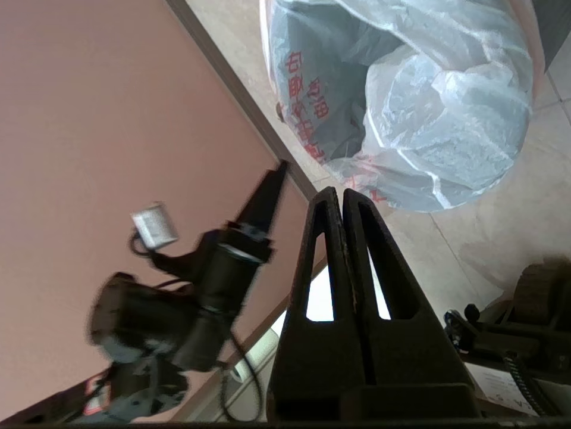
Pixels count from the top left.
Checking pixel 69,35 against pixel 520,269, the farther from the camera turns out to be pixel 69,35.
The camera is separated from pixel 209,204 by 896 mm.
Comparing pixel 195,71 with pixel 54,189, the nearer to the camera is pixel 54,189.
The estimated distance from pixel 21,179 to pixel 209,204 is 355 mm.
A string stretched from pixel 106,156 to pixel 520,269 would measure 836 mm.
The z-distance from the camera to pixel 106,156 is 802 mm.
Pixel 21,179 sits 730 mm from the camera.
